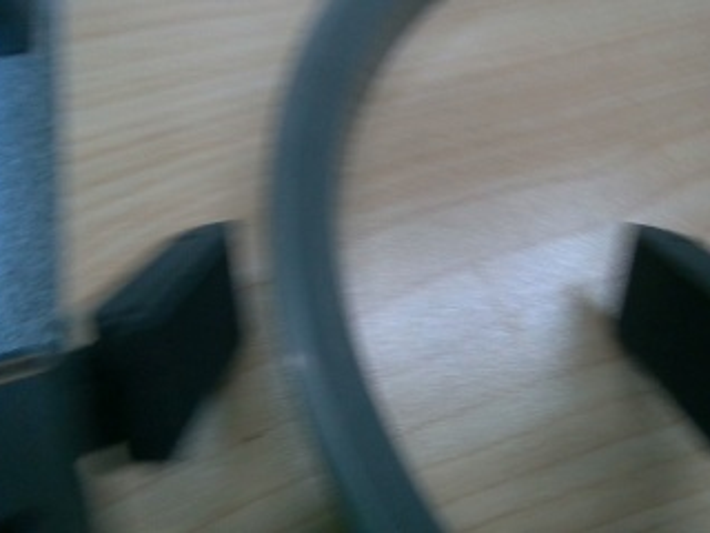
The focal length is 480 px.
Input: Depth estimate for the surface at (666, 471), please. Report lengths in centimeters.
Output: 8.8 cm
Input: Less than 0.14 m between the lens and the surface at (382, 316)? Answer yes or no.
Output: Yes
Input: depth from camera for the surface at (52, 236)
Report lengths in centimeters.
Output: 85.0 cm
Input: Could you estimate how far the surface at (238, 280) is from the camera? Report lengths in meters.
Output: 0.093 m
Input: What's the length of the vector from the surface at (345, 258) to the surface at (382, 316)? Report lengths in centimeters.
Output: 1.6 cm
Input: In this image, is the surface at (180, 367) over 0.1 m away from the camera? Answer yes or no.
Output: No
